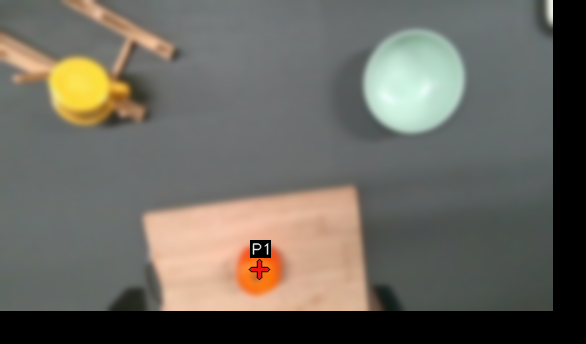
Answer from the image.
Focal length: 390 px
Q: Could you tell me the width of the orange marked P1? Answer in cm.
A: 6.6 centimeters
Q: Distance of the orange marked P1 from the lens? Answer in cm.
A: 54.8 centimeters
